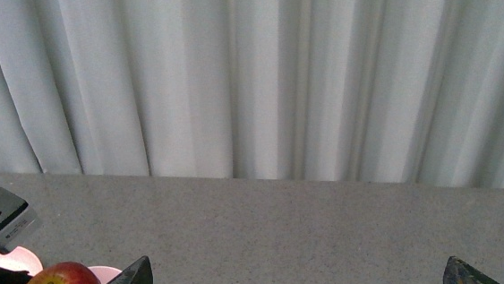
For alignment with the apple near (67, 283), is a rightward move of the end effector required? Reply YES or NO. NO
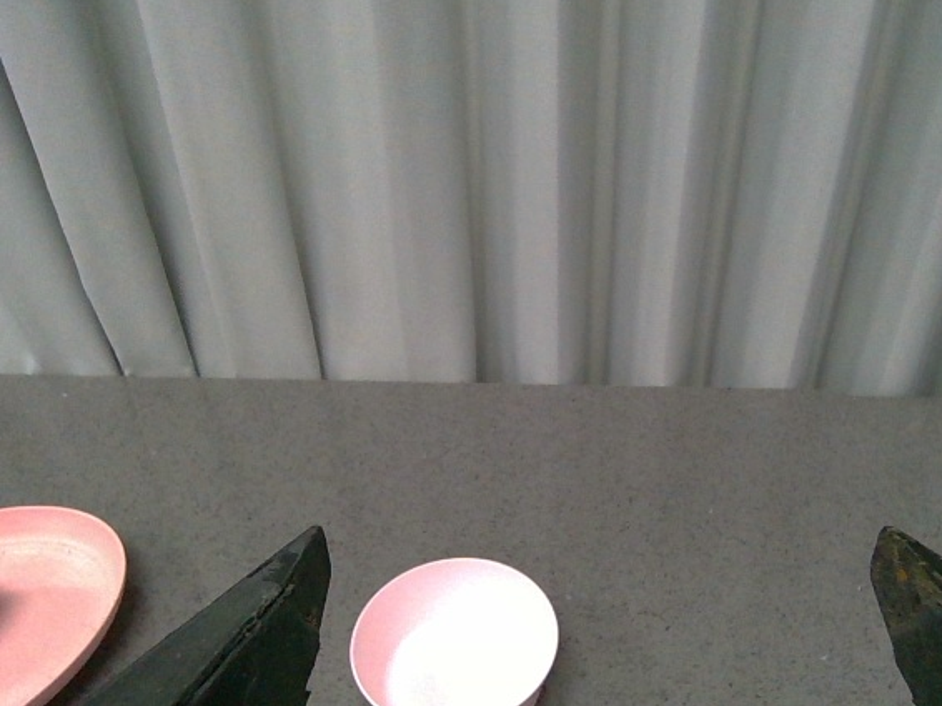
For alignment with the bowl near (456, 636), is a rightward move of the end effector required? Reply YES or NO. NO
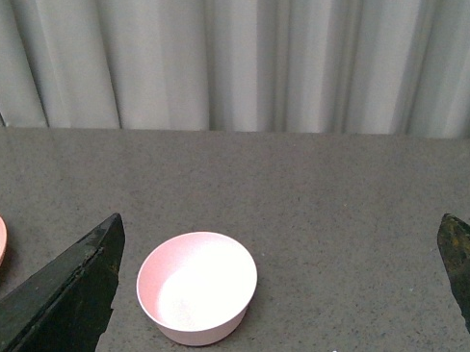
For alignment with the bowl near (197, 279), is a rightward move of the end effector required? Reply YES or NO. NO
